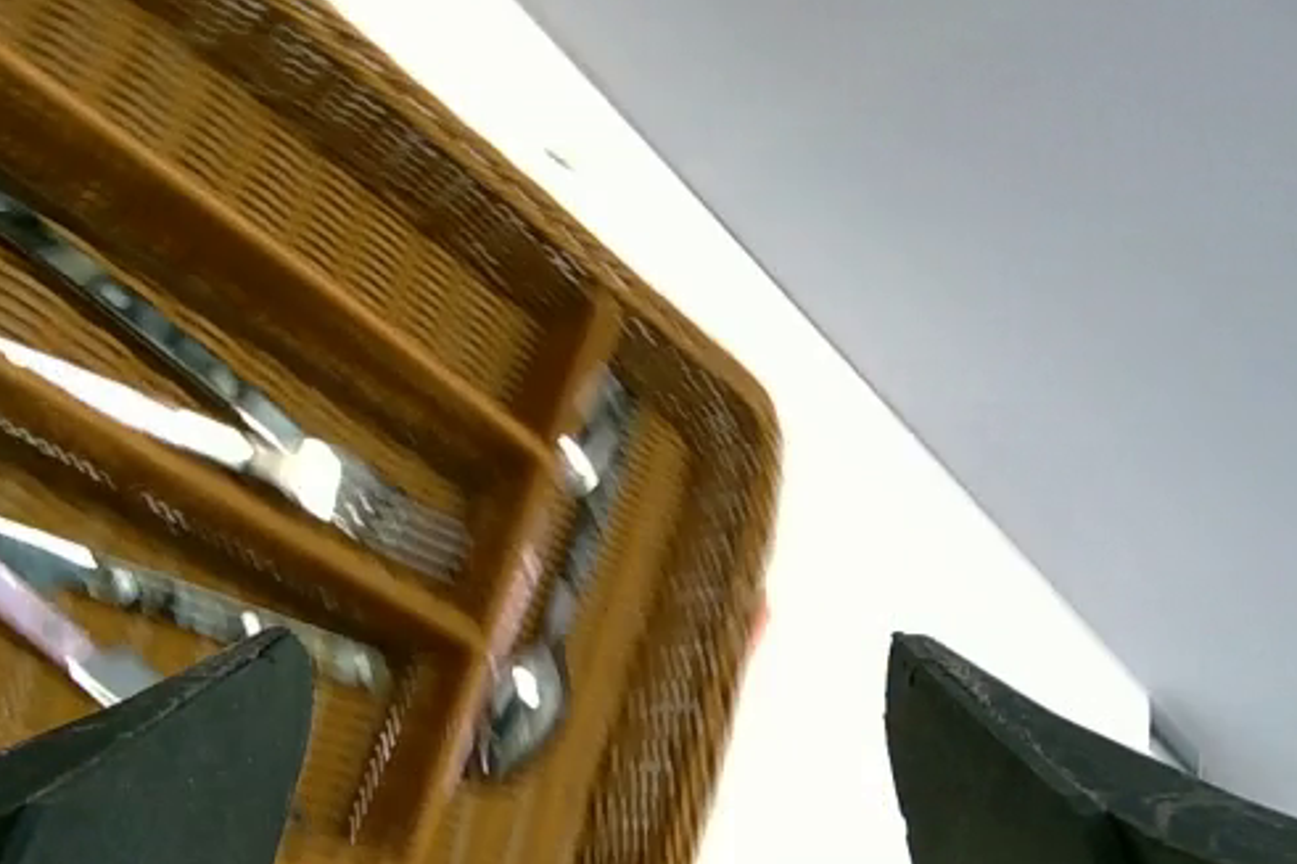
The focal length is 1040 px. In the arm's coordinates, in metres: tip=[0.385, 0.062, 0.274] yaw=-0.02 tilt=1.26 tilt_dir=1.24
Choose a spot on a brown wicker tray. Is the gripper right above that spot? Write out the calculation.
Brown wicker tray: pixel (106, 51)
Spot straight below the gripper: (59, 733)
Gap right in the image ≈ -0.016 m (measured parallel to the ground, though from here the point appears right of the landing spot)
Gap up in the image ≈ 0.250 m
Image right, in the arm's axes = (cos(yaw), sin(yaw)) = (cos(-0.02), sin(-0.02)) = (1.000, -0.020)
Image up, in the arm's axes = (-sin(yaw), cos(yaw)) = (0.020, 1.000)
Move = gap right × image right + gap up × image up = -0.016 × (1.000, -0.020) + 0.250 × (0.020, 1.000) = (-0.011, 0.250) m
Target = tip + move = (0.385, 0.062) + (-0.011, 0.250) = (0.374, 0.312) m
Distance to move = √((-0.011)² + 0.250²) = 0.250 m
Lined up (within 0.02 m)? 0.250 ≥ 0.02, so no
